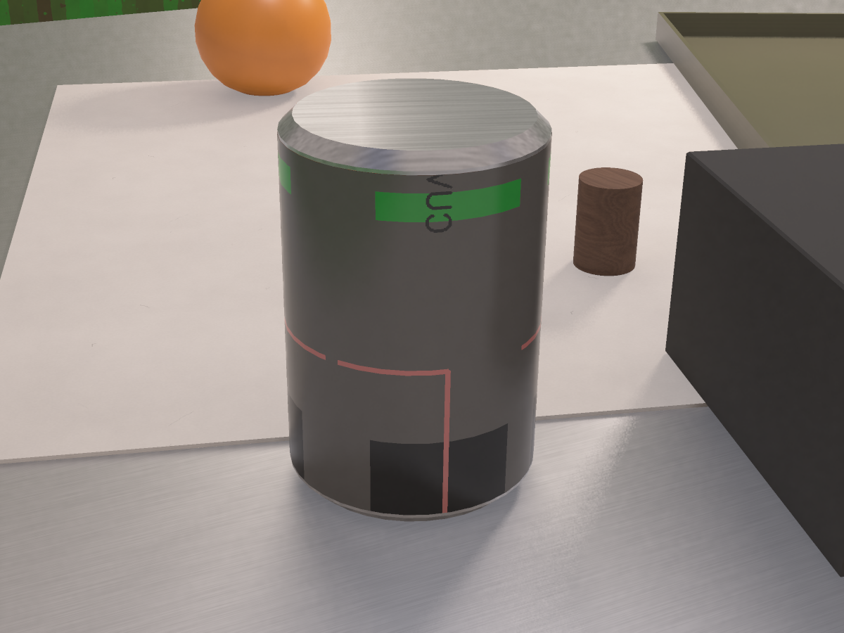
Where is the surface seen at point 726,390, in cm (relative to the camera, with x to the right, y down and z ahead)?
(9.7, 2.4, 40.5)

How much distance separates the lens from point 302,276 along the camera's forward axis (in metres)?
0.340

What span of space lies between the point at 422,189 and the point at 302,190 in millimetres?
34

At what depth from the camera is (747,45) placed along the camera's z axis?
0.853 metres

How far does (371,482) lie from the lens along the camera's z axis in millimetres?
354

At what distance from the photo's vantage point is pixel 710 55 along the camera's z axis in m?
0.826

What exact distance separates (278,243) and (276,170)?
9.3 cm

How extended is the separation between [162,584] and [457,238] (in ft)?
0.394

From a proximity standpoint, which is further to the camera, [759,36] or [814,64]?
[759,36]

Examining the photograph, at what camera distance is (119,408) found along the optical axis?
417 mm

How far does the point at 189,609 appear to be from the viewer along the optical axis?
1.078 ft

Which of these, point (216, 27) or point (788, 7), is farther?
point (788, 7)

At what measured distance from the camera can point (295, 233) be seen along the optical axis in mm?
338

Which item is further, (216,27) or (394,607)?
(216,27)

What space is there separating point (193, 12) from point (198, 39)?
9.36 inches

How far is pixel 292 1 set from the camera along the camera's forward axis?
0.703 metres

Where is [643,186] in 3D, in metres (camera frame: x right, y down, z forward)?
(0.106, -0.062, 0.612)
